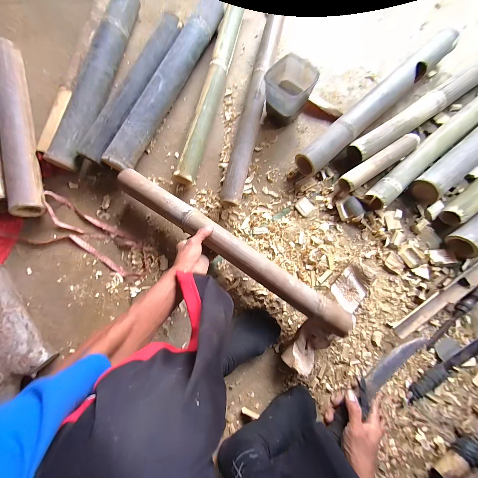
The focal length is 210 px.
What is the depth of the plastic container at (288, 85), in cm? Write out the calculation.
Edge pixels: (307, 60), (274, 124)
Physical size ≈ 20.6 cm
Apparent size = √((307 − 274)² + (124 − 60)²) = 72 px
Distance = focal length × physical size ÷ apparent size = 210 × 20.6 ÷ 72 = 60.1 cm
